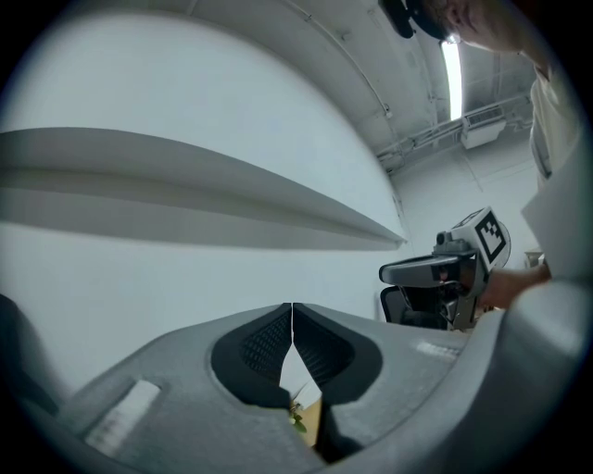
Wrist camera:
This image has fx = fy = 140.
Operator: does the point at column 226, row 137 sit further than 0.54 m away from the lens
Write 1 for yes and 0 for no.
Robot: 0
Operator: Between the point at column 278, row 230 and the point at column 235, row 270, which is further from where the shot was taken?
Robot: the point at column 278, row 230
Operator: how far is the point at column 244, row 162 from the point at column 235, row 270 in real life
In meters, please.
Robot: 0.29 m
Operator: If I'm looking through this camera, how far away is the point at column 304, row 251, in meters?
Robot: 0.58 m
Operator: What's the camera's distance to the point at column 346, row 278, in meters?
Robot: 0.73 m
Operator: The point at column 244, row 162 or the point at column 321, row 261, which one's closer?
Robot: the point at column 244, row 162
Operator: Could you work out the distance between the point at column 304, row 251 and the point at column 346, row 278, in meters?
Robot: 0.34 m
